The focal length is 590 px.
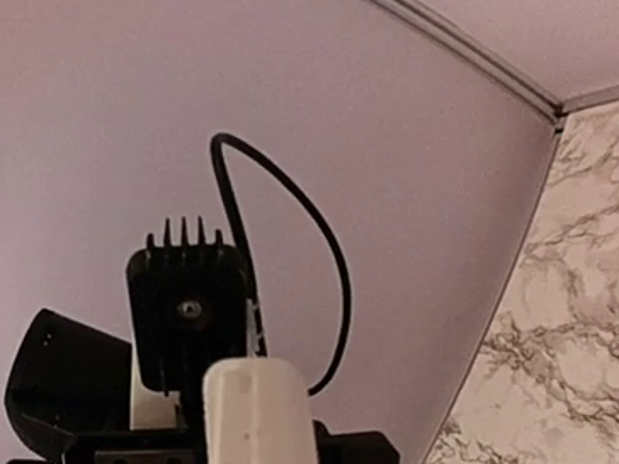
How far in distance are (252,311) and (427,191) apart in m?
0.675

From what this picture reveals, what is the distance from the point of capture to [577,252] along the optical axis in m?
0.655

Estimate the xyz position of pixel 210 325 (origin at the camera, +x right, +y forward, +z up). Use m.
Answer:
(-0.030, 0.176, -0.028)

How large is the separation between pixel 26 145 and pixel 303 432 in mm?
706

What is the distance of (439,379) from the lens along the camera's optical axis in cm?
79.9

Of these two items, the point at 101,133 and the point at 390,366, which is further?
the point at 390,366

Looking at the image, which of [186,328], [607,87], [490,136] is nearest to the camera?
[186,328]

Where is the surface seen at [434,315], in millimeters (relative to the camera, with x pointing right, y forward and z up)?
(179, 818, -116)

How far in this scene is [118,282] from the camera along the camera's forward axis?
0.705 m

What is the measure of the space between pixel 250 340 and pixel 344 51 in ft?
2.245

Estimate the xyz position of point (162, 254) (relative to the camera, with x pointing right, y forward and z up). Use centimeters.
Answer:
(-4.2, 16.6, -0.6)

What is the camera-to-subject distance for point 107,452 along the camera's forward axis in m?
0.193

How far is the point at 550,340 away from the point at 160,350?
56.2 centimetres

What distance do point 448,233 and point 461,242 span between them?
25mm

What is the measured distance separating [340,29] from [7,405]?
687 mm

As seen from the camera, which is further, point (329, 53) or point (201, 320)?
point (329, 53)

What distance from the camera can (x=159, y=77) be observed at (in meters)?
0.727

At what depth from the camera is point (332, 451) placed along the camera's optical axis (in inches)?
7.65

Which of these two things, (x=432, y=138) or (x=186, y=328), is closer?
(x=186, y=328)

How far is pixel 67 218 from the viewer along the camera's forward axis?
69.0 cm

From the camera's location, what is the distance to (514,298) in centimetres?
73.1

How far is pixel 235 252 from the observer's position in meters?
0.171

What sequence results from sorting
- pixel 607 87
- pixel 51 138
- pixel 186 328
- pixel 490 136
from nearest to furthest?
pixel 186 328
pixel 51 138
pixel 607 87
pixel 490 136
